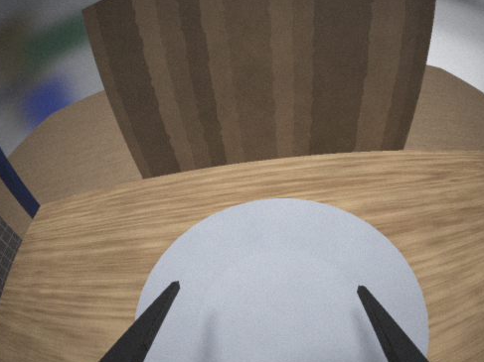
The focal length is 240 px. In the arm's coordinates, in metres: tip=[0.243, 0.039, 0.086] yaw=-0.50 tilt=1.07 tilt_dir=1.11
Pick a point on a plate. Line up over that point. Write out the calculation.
Plate: at (278, 330)
Going straight down, the gripper lands at: (272, 314)
Offset right in the picture ≈ 0.004 m
Offset up in the picture ≈ -0.011 m
Picture right, in the arm's axes = (cos(yaw), sin(yaw)) = (cos(-0.50), sin(-0.50)) = (0.878, -0.479)
Picture up, in the arm's axes = (-sin(yaw), cos(yaw)) = (0.479, 0.878)
Move = offset right × picture right + offset up × picture up = 0.004 × (0.878, -0.479) + (-0.011) × (0.479, 0.878) = (-0.002, -0.012) m
Target = tip + move = (0.243, 0.039) + (-0.002, -0.012) = (0.241, 0.027) m
Distance to move = √((-0.002)² + (-0.012)²) = 0.012 m
Lined up to begin with (within 0.02 m)? 0.012 < 0.02, so yes
